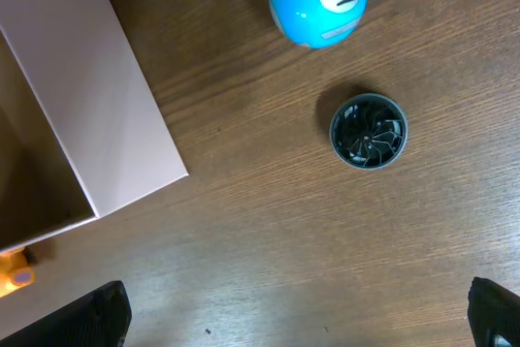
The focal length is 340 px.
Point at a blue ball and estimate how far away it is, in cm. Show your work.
Position in the image: (317, 17)
Opposite edges: (274, 20), (358, 20)
Size in the image = 358 − 274 = 84 px
Physical size ≈ 5.1 cm
Depth = focal length × physical size / size in the image = 340 × 5.1 / 84 = 20.6 cm
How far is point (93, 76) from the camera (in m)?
0.25
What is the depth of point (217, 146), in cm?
29.6
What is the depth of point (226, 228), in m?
0.32
